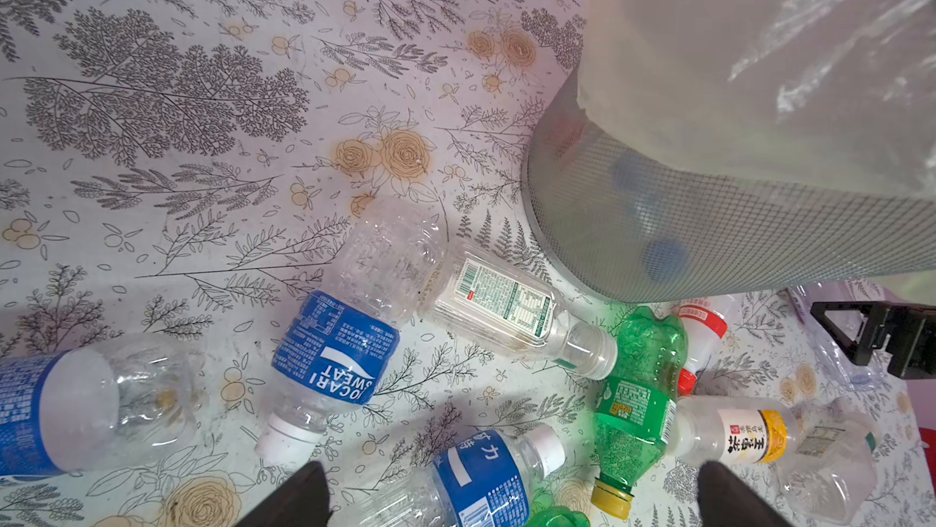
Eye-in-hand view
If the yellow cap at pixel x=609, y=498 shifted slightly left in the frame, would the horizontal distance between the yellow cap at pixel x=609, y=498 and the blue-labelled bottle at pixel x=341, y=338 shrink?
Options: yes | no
yes

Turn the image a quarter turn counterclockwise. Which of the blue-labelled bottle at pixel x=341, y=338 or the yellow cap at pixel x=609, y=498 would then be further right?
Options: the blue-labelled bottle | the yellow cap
the yellow cap

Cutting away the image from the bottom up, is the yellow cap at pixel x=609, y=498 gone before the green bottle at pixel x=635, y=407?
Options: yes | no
yes

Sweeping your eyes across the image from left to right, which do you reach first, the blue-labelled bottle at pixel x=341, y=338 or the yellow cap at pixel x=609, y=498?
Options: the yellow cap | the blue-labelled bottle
the blue-labelled bottle

